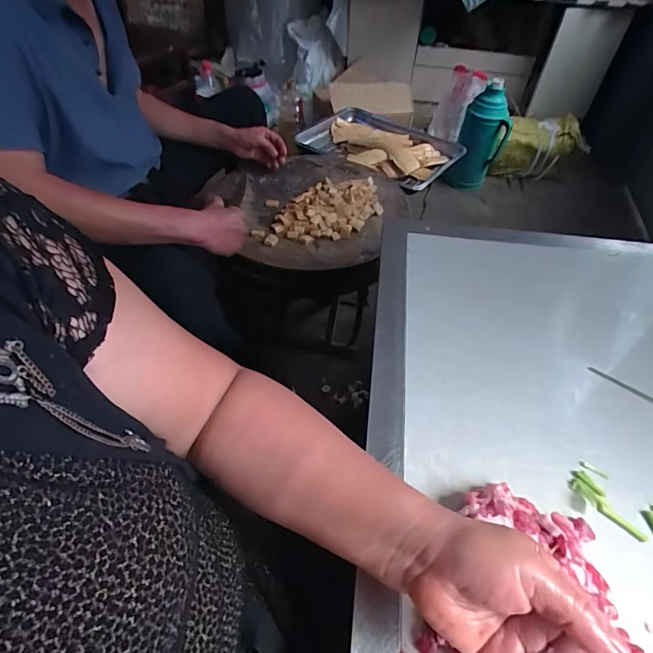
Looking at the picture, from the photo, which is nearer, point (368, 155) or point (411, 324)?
point (411, 324)

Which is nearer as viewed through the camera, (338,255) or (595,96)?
(338,255)

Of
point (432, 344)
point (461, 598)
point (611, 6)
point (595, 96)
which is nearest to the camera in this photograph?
point (461, 598)

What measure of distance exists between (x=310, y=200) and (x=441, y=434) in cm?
65.7

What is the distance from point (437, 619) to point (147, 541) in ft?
0.597

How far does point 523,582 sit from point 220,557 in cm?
21.2

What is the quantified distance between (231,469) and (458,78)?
5.536 feet

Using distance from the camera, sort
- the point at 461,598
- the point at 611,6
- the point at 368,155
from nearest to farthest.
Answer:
the point at 461,598
the point at 368,155
the point at 611,6

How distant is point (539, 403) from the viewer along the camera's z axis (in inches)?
18.20

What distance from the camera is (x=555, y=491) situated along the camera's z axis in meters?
0.396

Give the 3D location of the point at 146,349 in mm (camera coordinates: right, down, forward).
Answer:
(-116, 15, 272)

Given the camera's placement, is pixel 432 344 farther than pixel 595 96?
No

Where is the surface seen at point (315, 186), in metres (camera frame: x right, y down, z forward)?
(-0.026, -0.324, 0.977)

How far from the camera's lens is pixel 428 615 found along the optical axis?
0.265 metres

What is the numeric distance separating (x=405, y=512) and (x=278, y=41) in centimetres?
184.8

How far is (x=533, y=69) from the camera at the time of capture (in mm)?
1578

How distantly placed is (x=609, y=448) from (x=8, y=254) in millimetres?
516

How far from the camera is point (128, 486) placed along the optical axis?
0.778 feet

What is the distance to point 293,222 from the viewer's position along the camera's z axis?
0.870 meters

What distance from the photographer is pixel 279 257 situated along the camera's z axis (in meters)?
0.817

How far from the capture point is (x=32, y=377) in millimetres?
195

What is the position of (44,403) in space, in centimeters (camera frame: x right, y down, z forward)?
(-13.5, 3.7, 20.2)

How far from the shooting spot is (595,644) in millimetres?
229
